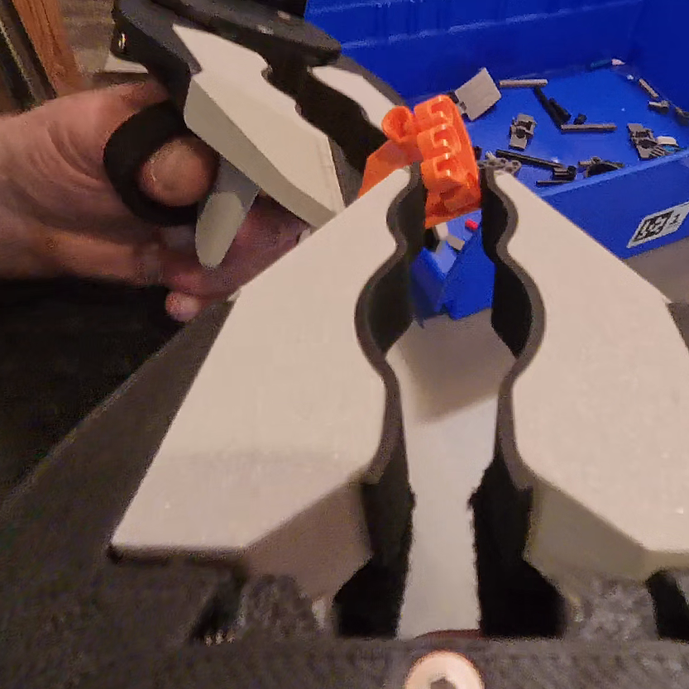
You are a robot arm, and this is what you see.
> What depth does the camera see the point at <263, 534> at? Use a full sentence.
The distance from the camera to the point at <263, 534> is 2.8 inches.
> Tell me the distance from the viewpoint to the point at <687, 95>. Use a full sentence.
Seen from the camera, the point at <687, 95> lies at a depth of 17.7 inches.
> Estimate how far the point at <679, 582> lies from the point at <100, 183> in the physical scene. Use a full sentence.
The actual distance between the point at <100, 183> and the point at <679, 582> is close to 9.6 inches.
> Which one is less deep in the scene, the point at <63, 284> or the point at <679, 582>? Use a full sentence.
Out of the point at <63, 284> and the point at <679, 582>, closest to the camera is the point at <679, 582>.
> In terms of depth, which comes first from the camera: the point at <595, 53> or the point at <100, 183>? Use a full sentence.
Between the point at <595, 53> and the point at <100, 183>, the lens is nearest to the point at <100, 183>.
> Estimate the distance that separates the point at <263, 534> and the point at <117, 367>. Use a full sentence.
A straight line from the point at <263, 534> to the point at <117, 367> would be 10.6 inches long.
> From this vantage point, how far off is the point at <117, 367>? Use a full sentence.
The point at <117, 367> sits 12.7 inches from the camera.
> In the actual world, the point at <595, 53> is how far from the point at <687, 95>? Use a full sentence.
The distance separating the point at <595, 53> and the point at <687, 95> is roughly 3.2 inches.
